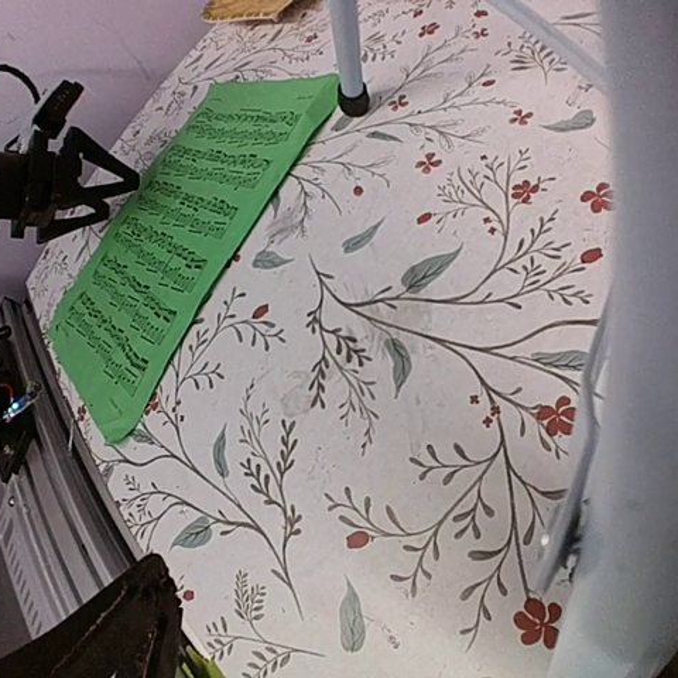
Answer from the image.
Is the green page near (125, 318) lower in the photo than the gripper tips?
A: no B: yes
A
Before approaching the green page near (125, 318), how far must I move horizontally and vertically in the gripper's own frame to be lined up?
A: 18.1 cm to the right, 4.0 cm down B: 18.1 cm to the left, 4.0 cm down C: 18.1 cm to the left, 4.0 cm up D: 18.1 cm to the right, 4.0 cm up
B
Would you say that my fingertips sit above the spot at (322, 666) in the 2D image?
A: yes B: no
A
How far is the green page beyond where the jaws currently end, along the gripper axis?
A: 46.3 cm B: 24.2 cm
B
